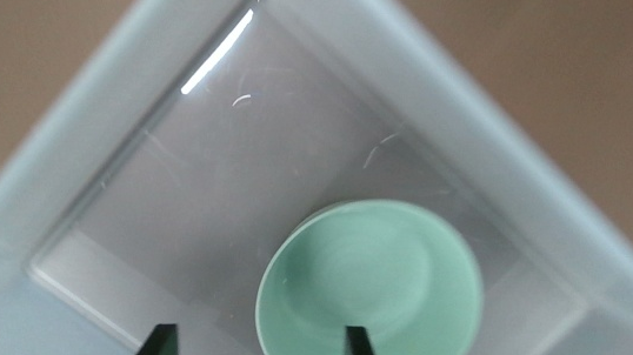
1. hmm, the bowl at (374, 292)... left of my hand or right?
right
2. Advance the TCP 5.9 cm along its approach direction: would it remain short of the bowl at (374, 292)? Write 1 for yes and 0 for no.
1
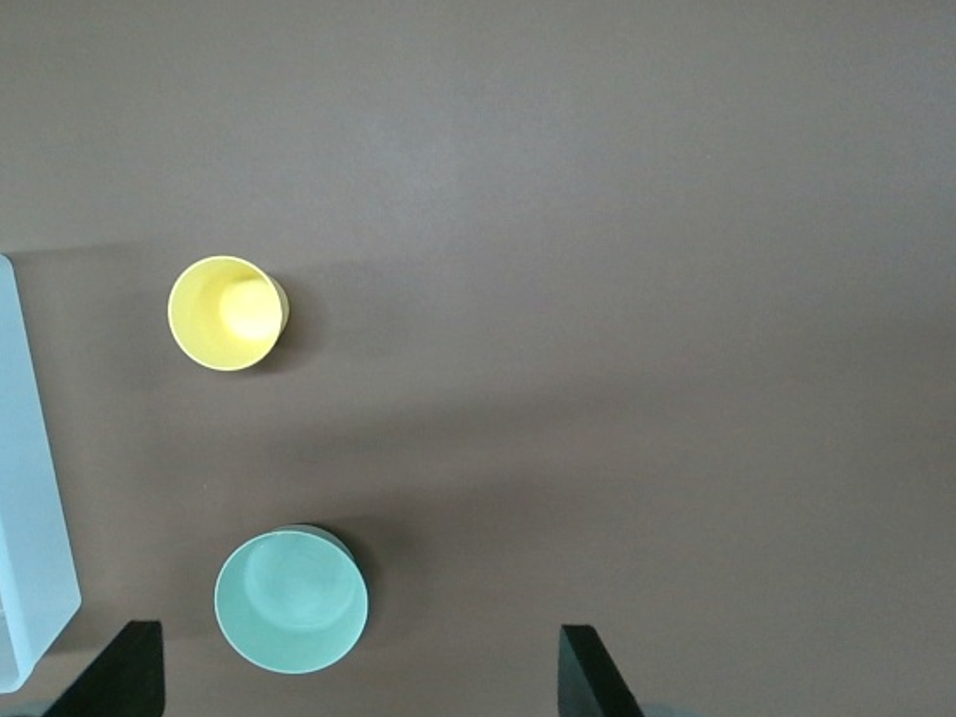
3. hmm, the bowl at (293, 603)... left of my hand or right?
left
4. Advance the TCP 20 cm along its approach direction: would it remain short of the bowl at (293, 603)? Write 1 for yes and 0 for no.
1
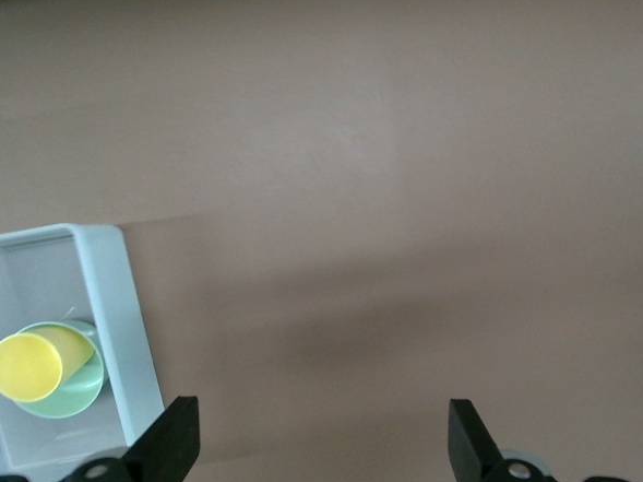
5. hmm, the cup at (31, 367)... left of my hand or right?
left
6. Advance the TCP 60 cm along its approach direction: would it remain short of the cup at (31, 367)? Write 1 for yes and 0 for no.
0
